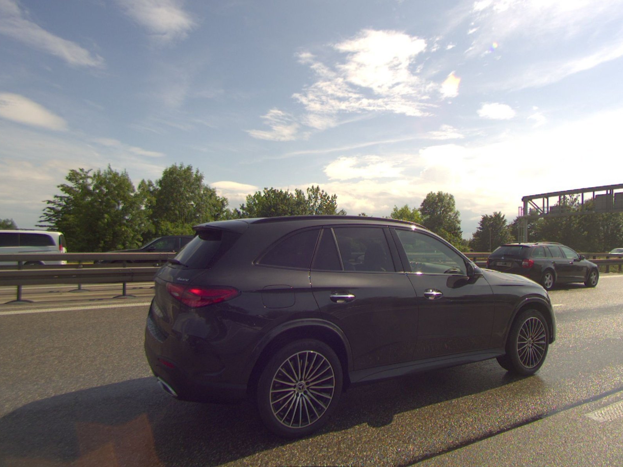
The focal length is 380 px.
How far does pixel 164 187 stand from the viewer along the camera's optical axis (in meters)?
37.2

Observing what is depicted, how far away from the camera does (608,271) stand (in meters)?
17.8

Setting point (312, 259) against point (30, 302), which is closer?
point (312, 259)

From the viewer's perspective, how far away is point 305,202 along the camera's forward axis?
41.9 m

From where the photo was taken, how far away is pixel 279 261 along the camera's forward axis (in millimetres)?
3508

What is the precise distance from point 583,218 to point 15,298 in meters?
76.3

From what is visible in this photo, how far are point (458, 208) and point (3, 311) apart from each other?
51.7 m

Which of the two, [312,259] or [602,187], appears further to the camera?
[602,187]

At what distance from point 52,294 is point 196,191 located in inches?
1171

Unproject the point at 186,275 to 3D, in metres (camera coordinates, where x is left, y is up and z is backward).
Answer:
(0.86, -0.28, -2.66)

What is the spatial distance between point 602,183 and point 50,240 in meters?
51.5

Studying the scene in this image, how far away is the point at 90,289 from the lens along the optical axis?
10265 mm

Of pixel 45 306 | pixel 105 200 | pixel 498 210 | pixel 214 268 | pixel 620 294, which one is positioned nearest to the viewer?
pixel 214 268

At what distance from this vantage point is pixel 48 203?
3953cm

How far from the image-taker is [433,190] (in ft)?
169

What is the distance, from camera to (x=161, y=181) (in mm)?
37402

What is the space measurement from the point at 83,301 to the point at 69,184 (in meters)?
36.6

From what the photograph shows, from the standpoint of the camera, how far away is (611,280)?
14293 millimetres

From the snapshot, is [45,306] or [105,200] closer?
[45,306]

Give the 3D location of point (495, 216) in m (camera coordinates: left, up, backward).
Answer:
(-32.71, 2.95, -67.10)

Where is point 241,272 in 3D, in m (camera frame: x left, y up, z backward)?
(0.50, -0.27, -2.76)

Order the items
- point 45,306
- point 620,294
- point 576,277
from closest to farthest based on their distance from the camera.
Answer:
point 45,306 → point 620,294 → point 576,277

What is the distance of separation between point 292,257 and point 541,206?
5450 cm
